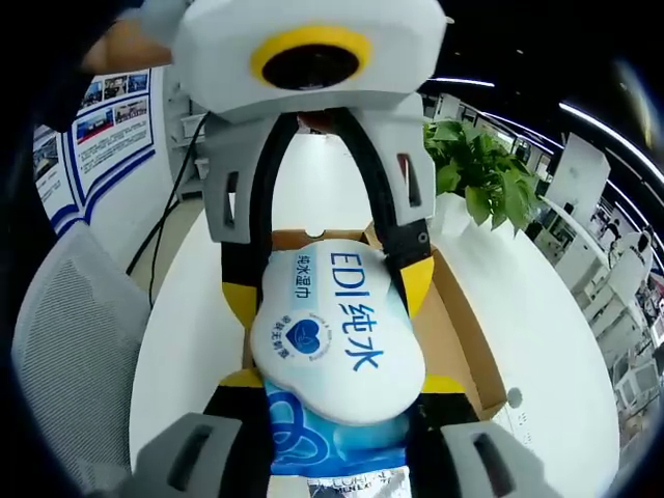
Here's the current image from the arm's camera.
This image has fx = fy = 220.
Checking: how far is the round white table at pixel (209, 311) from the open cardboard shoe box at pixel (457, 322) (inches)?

roughly 15.3 in

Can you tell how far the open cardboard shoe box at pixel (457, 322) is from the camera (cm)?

roughly 30.6 cm

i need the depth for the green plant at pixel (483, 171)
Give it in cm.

roughly 36.7 cm

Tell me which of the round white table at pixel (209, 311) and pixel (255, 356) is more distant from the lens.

the round white table at pixel (209, 311)

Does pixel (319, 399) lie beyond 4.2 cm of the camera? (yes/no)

yes

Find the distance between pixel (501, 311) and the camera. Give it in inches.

roughly 14.5 in

